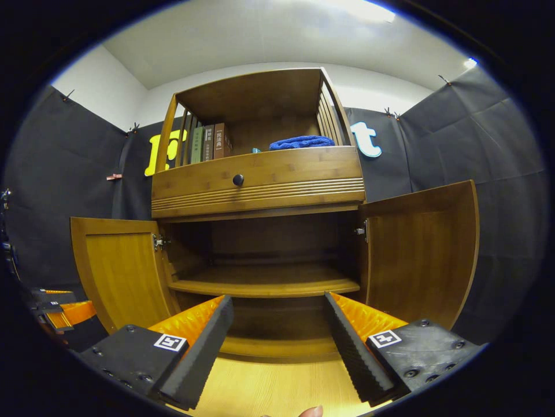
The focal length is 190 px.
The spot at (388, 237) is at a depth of 0.306 meters.
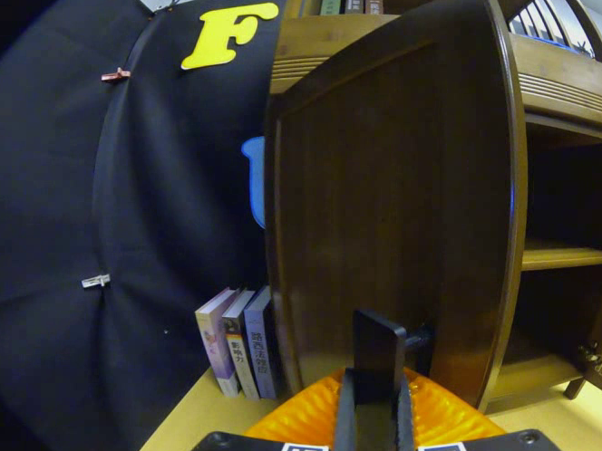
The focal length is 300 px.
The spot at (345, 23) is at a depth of 0.300 meters.
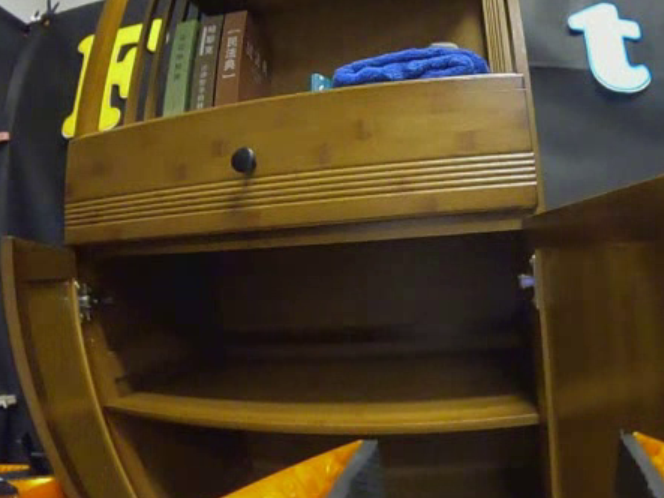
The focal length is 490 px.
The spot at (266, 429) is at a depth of 0.535 meters.
